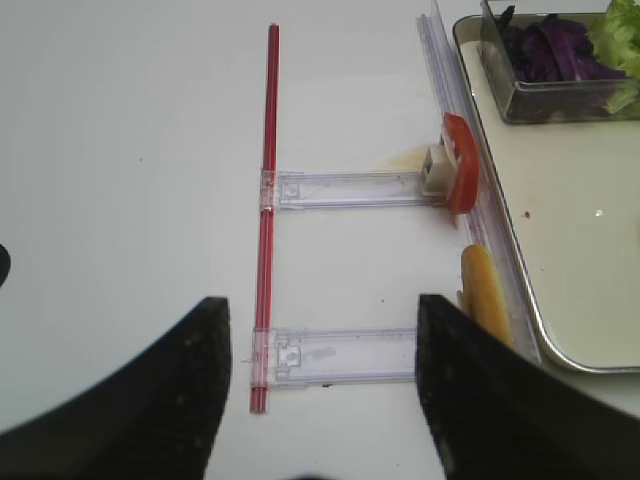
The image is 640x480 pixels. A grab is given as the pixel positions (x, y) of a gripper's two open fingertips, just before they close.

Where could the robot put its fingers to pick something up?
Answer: [[417, 142], [493, 191]]

